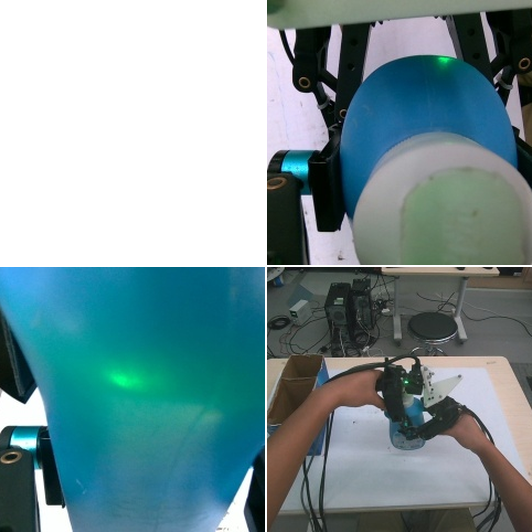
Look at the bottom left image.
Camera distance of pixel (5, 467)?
Close to 6.2 centimeters.

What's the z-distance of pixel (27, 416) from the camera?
Somewhere near 28.5 centimeters.

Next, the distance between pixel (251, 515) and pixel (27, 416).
Best guess: 26.7 centimeters.

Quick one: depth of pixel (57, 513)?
Maybe 22.5 centimeters.

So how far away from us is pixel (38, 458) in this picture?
That's 8.2 centimeters.

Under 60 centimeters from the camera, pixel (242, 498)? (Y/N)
Y

